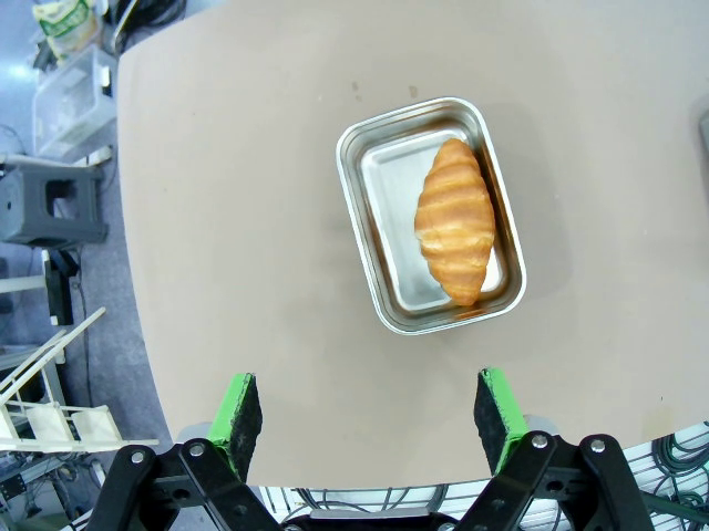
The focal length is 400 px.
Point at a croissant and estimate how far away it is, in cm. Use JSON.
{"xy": [454, 224], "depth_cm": 32.2}
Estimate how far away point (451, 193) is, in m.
0.327
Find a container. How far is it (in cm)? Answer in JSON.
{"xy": [74, 104], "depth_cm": 150.0}
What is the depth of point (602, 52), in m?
0.314
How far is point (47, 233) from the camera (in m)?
1.215
